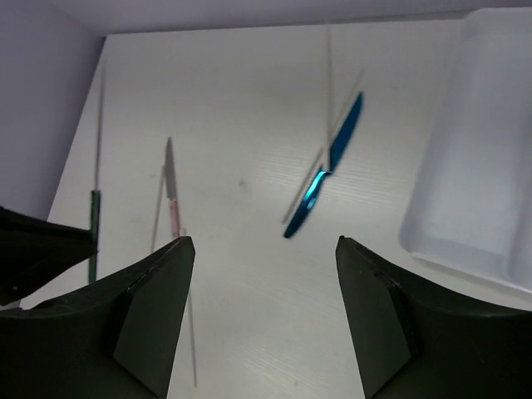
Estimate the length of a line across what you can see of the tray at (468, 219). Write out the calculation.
Actual span ≈ 28.0 cm
Opposite edges: (465, 18), (465, 272)
Span in pixels = 272 - 18 = 254 px
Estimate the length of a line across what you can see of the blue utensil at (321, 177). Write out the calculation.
Actual span ≈ 20.1 cm
Opposite edges: (290, 237), (362, 101)
Span in pixels = sqrt((362 - 290)^2 + (237 - 101)^2) = 154 px
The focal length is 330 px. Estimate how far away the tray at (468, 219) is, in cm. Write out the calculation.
Distance from the camera = focal length * actual span / span in pixels = 330 * 28.0 / 254 = 36.4 cm
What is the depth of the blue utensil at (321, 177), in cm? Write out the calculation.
Distance from the camera = focal length * actual span / span in pixels = 330 * 20.1 / 154 = 43.1 cm
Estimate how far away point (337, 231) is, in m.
0.409
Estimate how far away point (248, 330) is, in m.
0.441
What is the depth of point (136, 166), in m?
0.612
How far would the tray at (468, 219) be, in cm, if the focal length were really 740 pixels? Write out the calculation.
Distance from the camera = focal length * actual span / span in pixels = 740 * 28.0 / 254 = 81.6 cm
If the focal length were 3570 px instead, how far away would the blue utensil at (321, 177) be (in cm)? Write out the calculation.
Distance from the camera = focal length * actual span / span in pixels = 3570 * 20.1 / 154 = 466.0 cm
